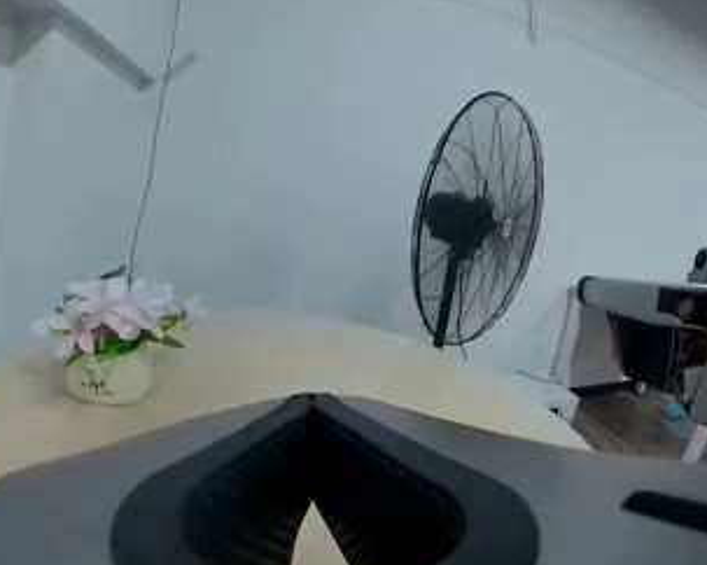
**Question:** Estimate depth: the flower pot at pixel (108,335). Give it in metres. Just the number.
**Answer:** 0.41

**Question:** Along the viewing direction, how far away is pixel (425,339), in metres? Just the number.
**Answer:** 1.84

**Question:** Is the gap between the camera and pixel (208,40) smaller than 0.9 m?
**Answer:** no

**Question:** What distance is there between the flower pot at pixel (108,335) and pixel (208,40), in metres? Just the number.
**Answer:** 1.47

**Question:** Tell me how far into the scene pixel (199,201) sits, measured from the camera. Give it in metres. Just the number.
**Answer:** 1.46

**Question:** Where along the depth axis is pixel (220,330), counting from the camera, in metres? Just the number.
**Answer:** 0.77

